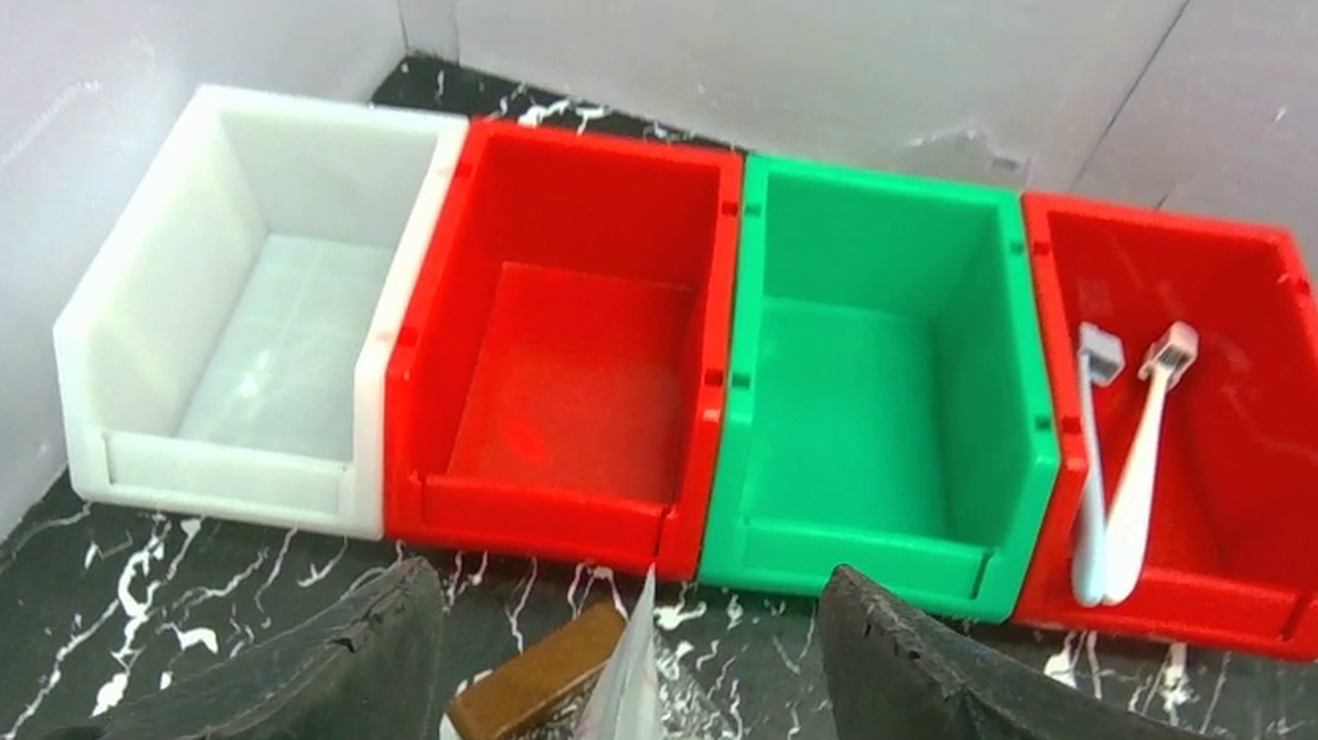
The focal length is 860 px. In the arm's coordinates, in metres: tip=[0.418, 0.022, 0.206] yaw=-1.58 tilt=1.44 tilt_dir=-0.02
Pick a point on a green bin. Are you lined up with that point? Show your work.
Green bin: pixel (887, 463)
Where the gripper would land, going straight down: (615, 674)
Error right in the picture ~ 0.126 m
Error up in the picture ~ 0.147 m
Picture right, in the arm's axes = (cos(yaw), sin(yaw)) = (cos(-1.58), sin(-1.58)) = (-0.009, -1.000)
Picture up, in the arm's axes = (-sin(yaw), cos(yaw)) = (1.000, -0.009)
Move = error right * picture right + error up * picture up = 0.126 * (-0.009, -1.000) + 0.147 * (1.000, -0.009) = (0.146, -0.127) m
Target = tip + move = (0.418, 0.022) + (0.146, -0.127) = (0.564, -0.105) m
Distance to move = sqrt(0.146**2 + (-0.127)**2) = 0.194 m
Lined up (within 0.02 m)? 0.194 >= 0.02, so no
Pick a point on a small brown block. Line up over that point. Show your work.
Small brown block: pixel (507, 701)
Where the gripper would land, going straight down: (615, 674)
Error right in the picture ~ -0.029 m
Error up in the picture ~ 0.013 m, ignoring height (the point only appears below the landing spot because of the viewpoint)
Picture right, in the arm's axes = (cos(yaw), sin(yaw)) = (cos(-1.58), sin(-1.58)) = (-0.009, -1.000)
Picture up, in the arm's axes = (-sin(yaw), cos(yaw)) = (1.000, -0.009)
Move = error right * picture right + error up * picture up = -0.029 * (-0.009, -1.000) + 0.013 * (1.000, -0.009) = (0.013, 0.029) m
Target = tip + move = (0.418, 0.022) + (0.013, 0.029) = (0.431, 0.051) m
Distance to move = sqrt(0.013**2 + 0.029**2) = 0.032 m
Lined up before moving (within 0.02 m)? 0.032 >= 0.02, so no
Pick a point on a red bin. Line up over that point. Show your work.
Red bin: pixel (1271, 497)
Where the gripper would land, going straight down: (615, 674)
Error right in the picture ~ 0.271 m
Error up in the picture ~ 0.114 m
Picture right, in the arm's axes = (cos(yaw), sin(yaw)) = (cos(-1.58), sin(-1.58)) = (-0.009, -1.000)
Picture up, in the arm's axes = (-sin(yaw), cos(yaw)) = (1.000, -0.009)
Move = error right * picture right + error up * picture up = 0.271 * (-0.009, -1.000) + 0.114 * (1.000, -0.009) = (0.112, -0.272) m
Target = tip + move = (0.418, 0.022) + (0.112, -0.272) = (0.530, -0.250) m
Distance to move = sqrt(0.112**2 + (-0.272)**2) = 0.294 m
Lined up before moving (within 0.02 m)? 0.294 >= 0.02, so no
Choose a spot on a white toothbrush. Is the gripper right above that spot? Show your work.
White toothbrush: pixel (1172, 353)
Where the gripper would land, going straight down: (615, 674)
Error right in the picture ~ 0.263 m
Error up in the picture ~ 0.199 m
Picture right, in the arm's axes = (cos(yaw), sin(yaw)) = (cos(-1.58), sin(-1.58)) = (-0.009, -1.000)
Picture up, in the arm's axes = (-sin(yaw), cos(yaw)) = (1.000, -0.009)
Move = error right * picture right + error up * picture up = 0.263 * (-0.009, -1.000) + 0.199 * (1.000, -0.009) = (0.197, -0.265) m
Target = tip + move = (0.418, 0.022) + (0.197, -0.265) = (0.615, -0.243) m
Distance to move = sqrt(0.197**2 + (-0.265)**2) = 0.330 m
Lined up (within 0.02 m)? 0.330 >= 0.02, so no
